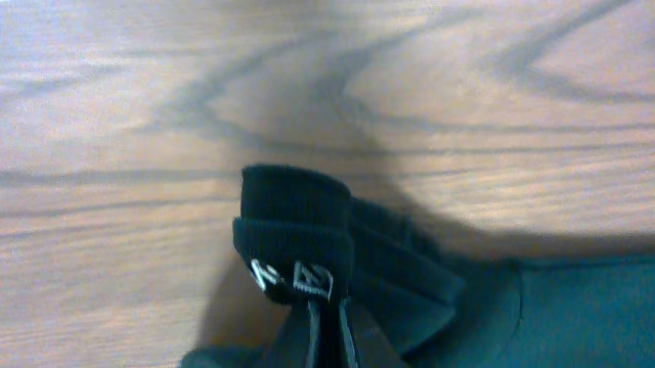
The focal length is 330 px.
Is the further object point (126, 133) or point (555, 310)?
point (126, 133)

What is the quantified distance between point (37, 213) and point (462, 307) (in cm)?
25.9

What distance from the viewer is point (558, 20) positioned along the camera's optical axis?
0.200m

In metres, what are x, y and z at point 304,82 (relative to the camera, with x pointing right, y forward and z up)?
(-0.015, 0.203, 0.062)

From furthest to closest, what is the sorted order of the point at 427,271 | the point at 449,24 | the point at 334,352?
the point at 449,24
the point at 427,271
the point at 334,352

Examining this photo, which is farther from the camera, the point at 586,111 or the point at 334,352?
the point at 586,111

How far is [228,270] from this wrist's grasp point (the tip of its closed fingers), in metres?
0.114

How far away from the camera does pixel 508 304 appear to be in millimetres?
183

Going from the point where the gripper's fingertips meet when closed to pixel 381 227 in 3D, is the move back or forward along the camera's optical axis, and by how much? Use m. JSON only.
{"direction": "forward", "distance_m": 0.093}

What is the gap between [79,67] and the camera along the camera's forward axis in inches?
8.29

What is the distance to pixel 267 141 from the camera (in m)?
0.200

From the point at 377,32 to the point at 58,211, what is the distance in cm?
22.4

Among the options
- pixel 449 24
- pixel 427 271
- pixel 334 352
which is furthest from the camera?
pixel 449 24

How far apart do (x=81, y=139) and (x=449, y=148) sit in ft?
0.740

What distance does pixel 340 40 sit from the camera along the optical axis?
20.5 centimetres

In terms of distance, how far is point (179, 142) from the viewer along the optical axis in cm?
20.2

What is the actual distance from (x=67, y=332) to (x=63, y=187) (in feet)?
0.283

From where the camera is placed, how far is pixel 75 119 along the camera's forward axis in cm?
20.7

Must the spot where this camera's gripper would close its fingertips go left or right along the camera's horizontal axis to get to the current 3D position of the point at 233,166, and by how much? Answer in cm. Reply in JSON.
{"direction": "left", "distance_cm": 5.6}

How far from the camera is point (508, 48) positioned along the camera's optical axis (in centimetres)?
20.0

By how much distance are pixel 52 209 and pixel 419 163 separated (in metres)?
0.224

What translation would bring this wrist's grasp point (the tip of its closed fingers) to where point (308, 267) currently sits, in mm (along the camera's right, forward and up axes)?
(-4, -10, 12)

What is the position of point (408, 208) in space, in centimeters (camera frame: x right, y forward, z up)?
(4.6, 19.2, -1.4)

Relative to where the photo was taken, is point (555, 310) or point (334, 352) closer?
point (334, 352)

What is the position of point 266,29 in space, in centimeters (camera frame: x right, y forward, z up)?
(-4.0, 20.8, 9.8)

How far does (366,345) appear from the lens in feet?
0.205

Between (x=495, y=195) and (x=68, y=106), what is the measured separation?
0.268 m
